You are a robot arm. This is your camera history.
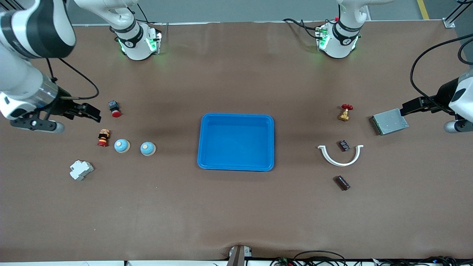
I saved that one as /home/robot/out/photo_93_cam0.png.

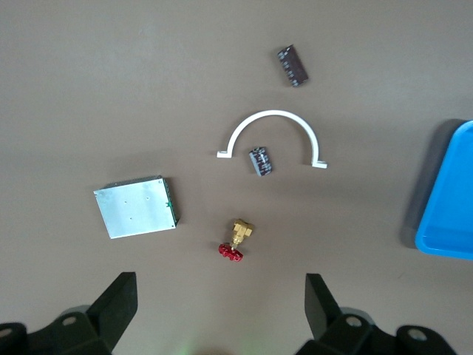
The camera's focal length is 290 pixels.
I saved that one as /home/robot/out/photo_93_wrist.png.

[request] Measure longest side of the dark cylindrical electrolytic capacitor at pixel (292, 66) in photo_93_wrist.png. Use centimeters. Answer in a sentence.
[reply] The longest side of the dark cylindrical electrolytic capacitor at pixel (292, 66) in photo_93_wrist.png is approximately 6.2 cm.
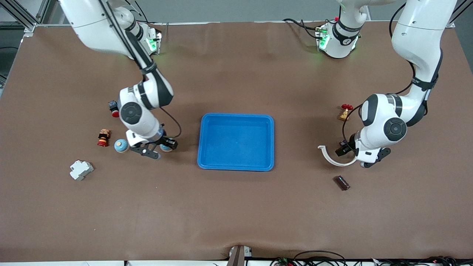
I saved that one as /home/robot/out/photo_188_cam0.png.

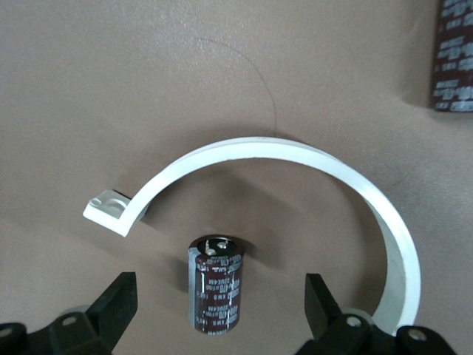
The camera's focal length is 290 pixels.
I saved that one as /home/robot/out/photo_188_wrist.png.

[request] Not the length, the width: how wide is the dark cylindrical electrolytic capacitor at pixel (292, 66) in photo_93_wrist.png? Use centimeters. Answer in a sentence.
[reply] The width of the dark cylindrical electrolytic capacitor at pixel (292, 66) in photo_93_wrist.png is 3.0 cm.
